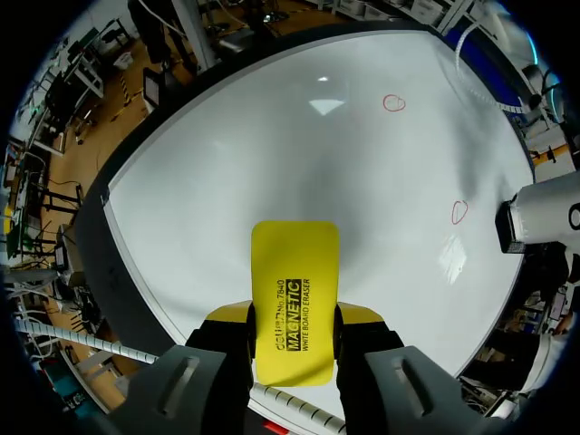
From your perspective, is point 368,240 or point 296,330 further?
point 368,240

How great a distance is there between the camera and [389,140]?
179mm

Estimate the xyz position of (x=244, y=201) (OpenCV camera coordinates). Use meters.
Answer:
(-0.045, -0.018, 0.167)

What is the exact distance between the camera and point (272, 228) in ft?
0.315

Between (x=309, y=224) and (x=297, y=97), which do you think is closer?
(x=309, y=224)

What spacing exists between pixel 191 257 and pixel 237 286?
52 millimetres

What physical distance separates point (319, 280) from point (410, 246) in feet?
0.429

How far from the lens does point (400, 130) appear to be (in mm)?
181

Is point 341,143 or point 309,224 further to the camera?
point 341,143

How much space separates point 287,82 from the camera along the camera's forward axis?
18.2 cm

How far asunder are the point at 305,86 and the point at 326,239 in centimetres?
18.7

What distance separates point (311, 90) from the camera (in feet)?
0.595

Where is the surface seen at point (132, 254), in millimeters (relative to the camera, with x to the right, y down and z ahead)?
(-184, 37, 157)

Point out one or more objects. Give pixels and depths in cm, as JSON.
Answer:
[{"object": "yellow eraser", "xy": [294, 273], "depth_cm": 9.2}]

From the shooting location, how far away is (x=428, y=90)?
194 mm

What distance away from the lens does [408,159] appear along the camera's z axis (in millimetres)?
178

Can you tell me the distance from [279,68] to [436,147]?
0.224 m

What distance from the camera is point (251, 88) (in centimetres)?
17.9
